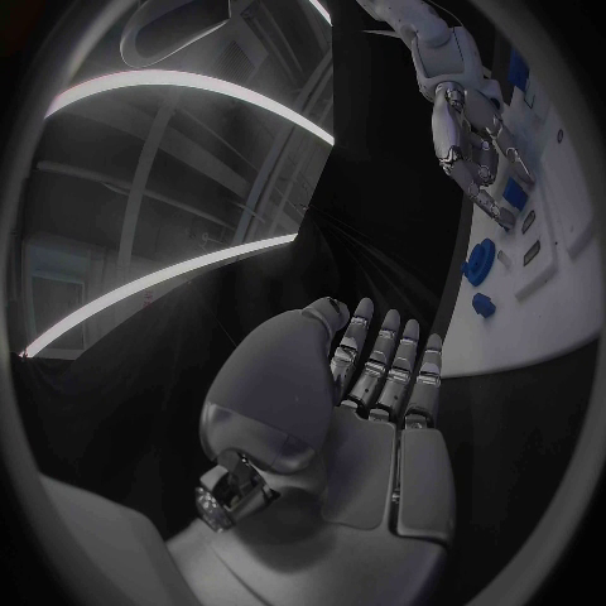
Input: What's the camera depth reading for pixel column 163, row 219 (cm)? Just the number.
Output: 149
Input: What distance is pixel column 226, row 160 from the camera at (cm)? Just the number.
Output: 172
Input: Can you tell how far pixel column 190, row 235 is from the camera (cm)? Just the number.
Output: 189
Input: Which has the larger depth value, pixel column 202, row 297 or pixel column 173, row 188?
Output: pixel column 173, row 188
